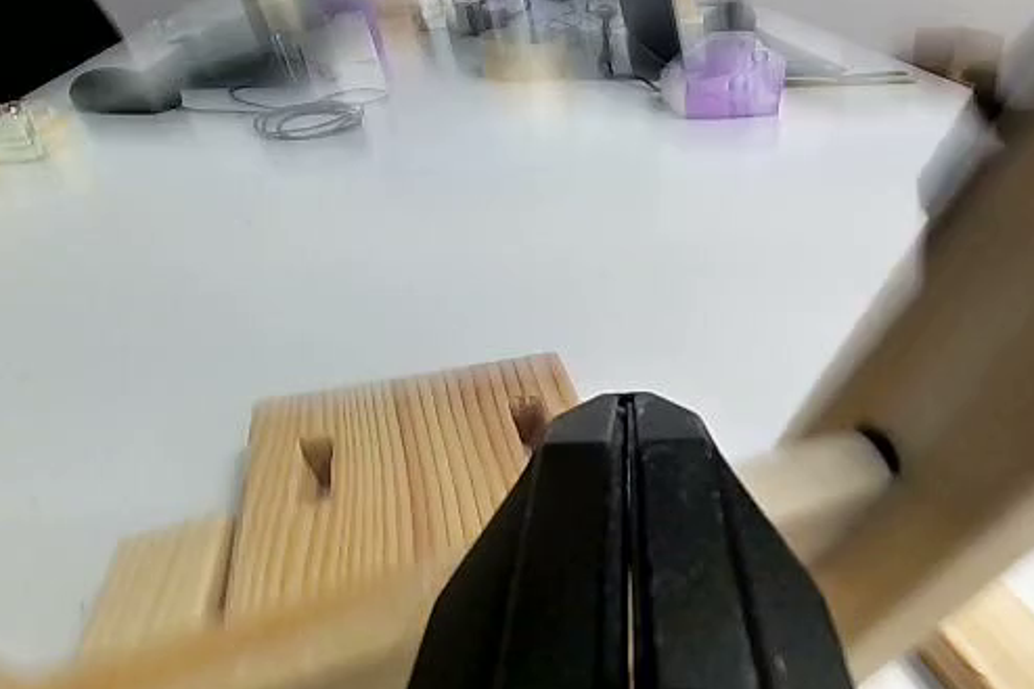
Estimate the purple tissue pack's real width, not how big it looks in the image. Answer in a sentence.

The real width of the purple tissue pack is roughly 0.094 m.

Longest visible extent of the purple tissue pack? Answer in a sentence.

In the real world, the longest dimension of the purple tissue pack is about 0.135 m.

